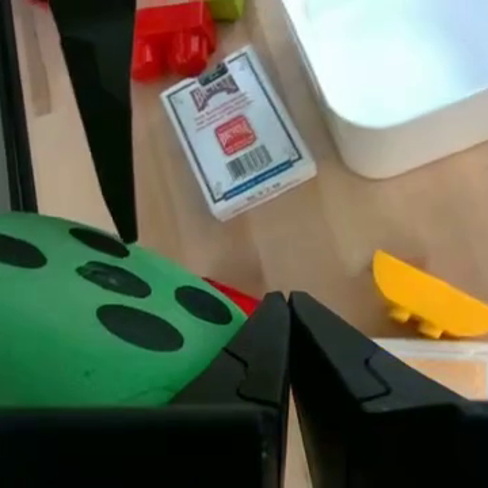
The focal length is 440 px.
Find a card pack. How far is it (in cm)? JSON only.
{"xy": [233, 130], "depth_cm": 26.9}
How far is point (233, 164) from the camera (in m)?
0.264
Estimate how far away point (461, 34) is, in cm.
26.3
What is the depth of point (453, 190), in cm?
24.5
